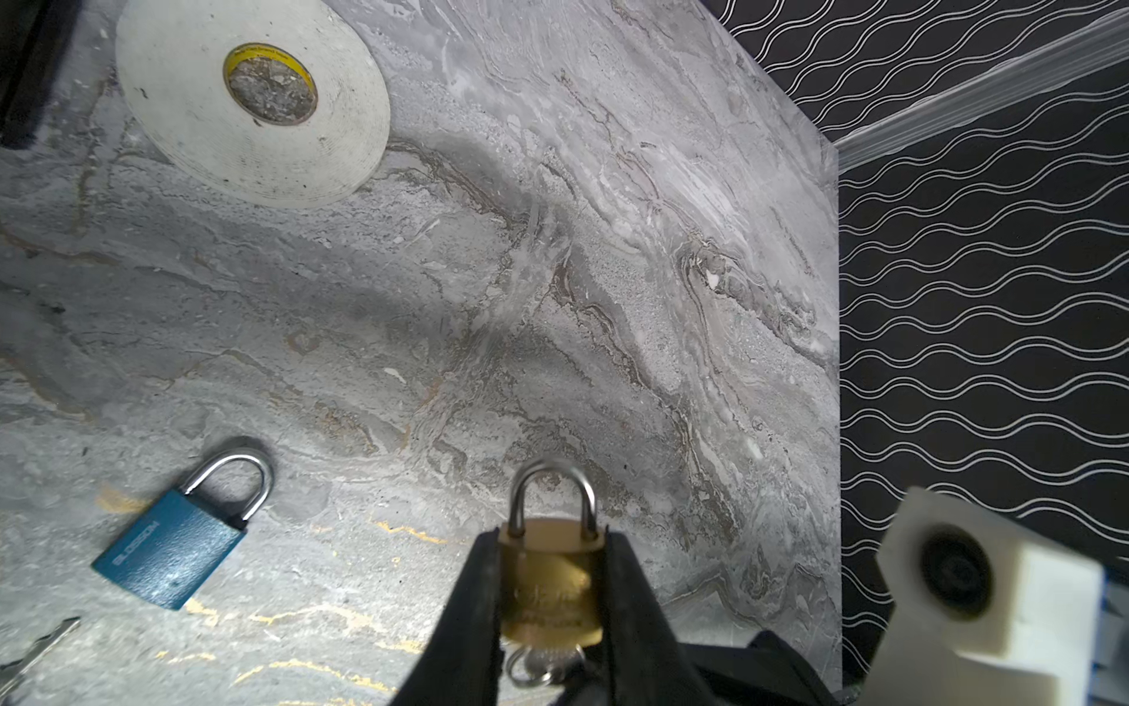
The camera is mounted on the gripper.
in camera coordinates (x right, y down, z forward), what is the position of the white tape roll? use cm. (-13.8, -8.3, 21.4)
